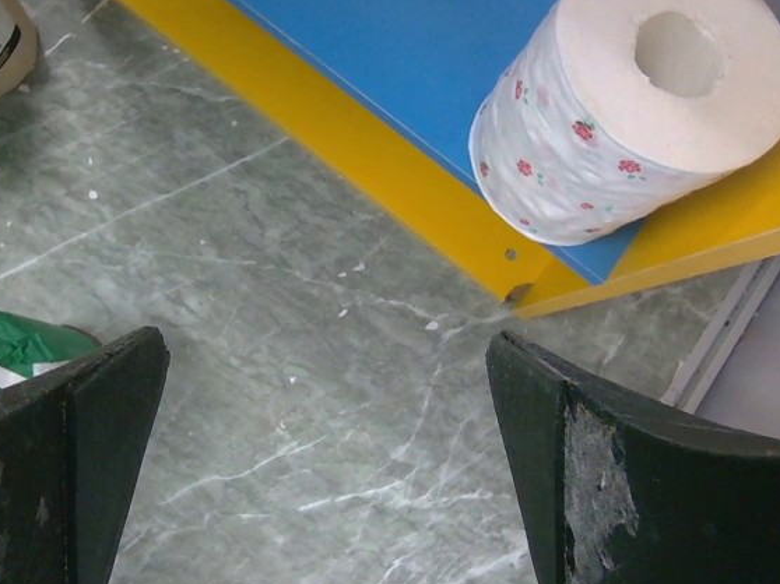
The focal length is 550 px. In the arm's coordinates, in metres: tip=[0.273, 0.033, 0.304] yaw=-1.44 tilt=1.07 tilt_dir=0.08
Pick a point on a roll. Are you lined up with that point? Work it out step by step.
Roll: at (642, 92)
Where the gripper would land if lowered vertically: (308, 365)
Gap right in the picture ≈ 0.127 m
Gap up in the picture ≈ 0.103 m
Picture right, in the arm's axes = (cos(yaw), sin(yaw)) = (cos(-1.44), sin(-1.44)) = (0.130, -0.991)
Picture up, in the arm's axes = (-sin(yaw), cos(yaw)) = (0.991, 0.130)
Move = gap right * picture right + gap up * picture up = 0.127 * (0.130, -0.991) + 0.103 * (0.991, 0.130) = (0.119, -0.112) m
New position = tip + move = (0.273, 0.033) + (0.119, -0.112) = (0.392, -0.079) m
Distance to move = sqrt(0.119^2 + (-0.112)^2) = 0.163 m
Lined up (within 0.02 m)? 0.163 >= 0.02, so no
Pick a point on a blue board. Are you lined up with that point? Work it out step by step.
Blue board: at (415, 25)
Where the gripper would land if lowered vertically: (308, 365)
Gap right in the picture ≈ 0.060 m
Gap up in the picture ≈ 0.207 m
Picture right, in the arm's axes = (cos(yaw), sin(yaw)) = (cos(-1.44), sin(-1.44)) = (0.130, -0.991)
Picture up, in the arm's axes = (-sin(yaw), cos(yaw)) = (0.991, 0.130)
Move = gap right * picture right + gap up * picture up = 0.060 * (0.130, -0.991) + 0.207 * (0.991, 0.130) = (0.213, -0.033) m
New position = tip + move = (0.273, 0.033) + (0.213, -0.033) = (0.486, 0.000) m
Distance to move = sqrt(0.213^2 + (-0.033)^2) = 0.216 m
Lined up (within 0.02 m)? 0.216 >= 0.02, so no
